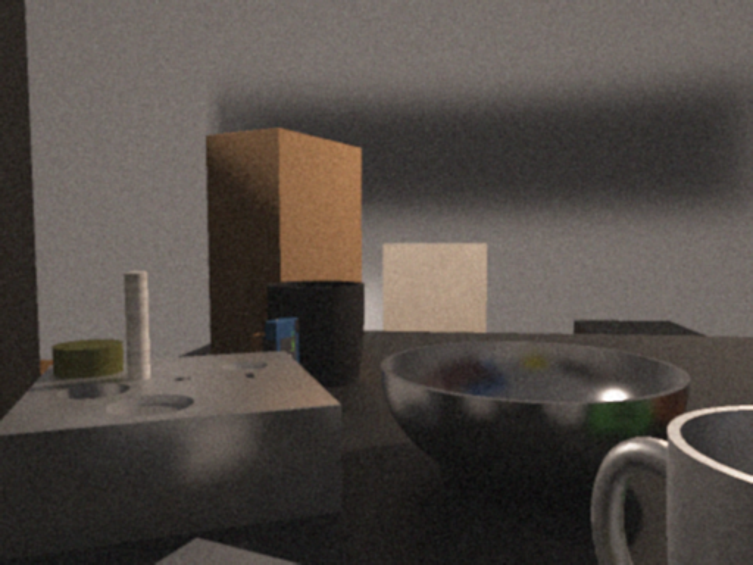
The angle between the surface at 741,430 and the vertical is 1°.
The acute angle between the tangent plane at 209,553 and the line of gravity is 90°.
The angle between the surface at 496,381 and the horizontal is 61°.
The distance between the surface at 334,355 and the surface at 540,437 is 313 mm.
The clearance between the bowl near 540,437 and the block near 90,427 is 33 mm.
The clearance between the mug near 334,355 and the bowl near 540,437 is 156 mm.
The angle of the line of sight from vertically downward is 86°.
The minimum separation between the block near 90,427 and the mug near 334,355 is 108 mm.
